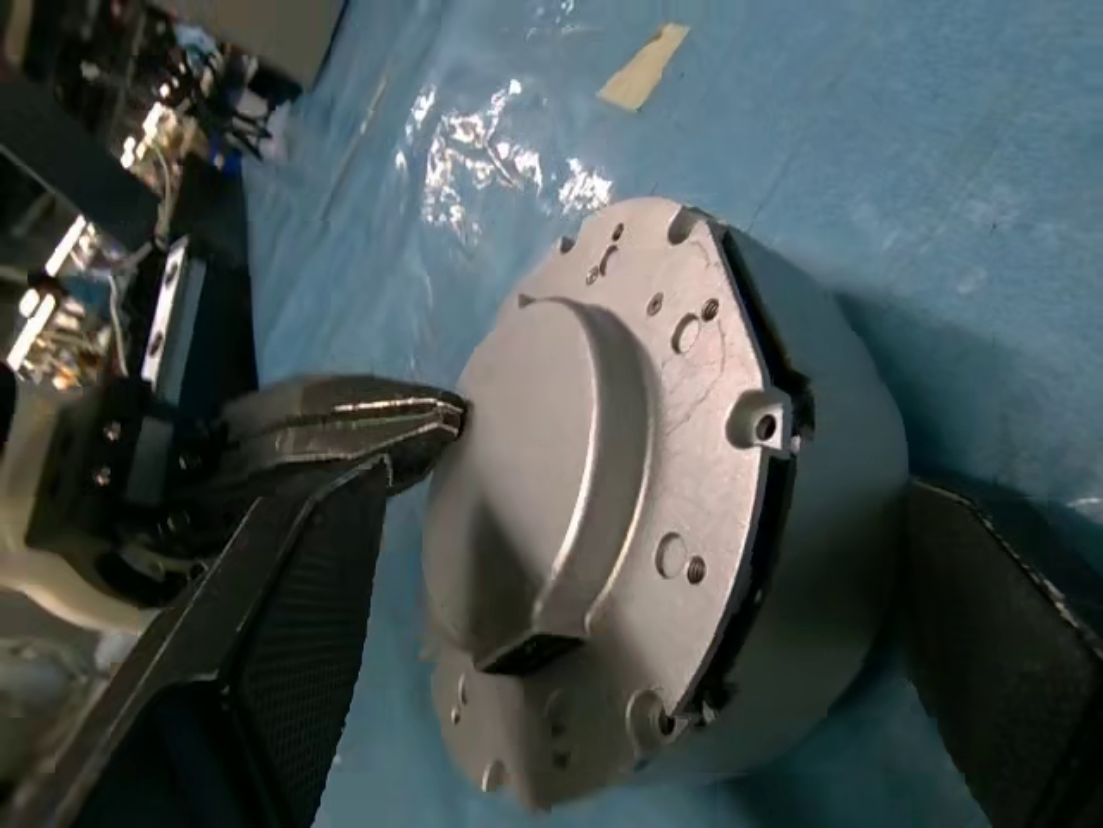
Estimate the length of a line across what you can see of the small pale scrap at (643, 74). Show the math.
Real span ~ 2.7 cm
Endpoints: (614, 104), (688, 29)
Span in pixels = sqrt((688 - 614)**2 + (104 - 29)**2) = 105 px
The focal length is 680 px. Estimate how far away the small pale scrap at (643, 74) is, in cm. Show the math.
Depth = focal length * real span / span in pixels = 680 * 2.7 / 105 = 17.5 cm
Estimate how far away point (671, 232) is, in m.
0.097
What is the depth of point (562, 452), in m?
0.091
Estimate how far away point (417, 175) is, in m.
0.305
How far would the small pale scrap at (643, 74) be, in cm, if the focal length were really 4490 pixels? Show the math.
Depth = focal length * real span / span in pixels = 4490 * 2.7 / 105 = 115.5 cm
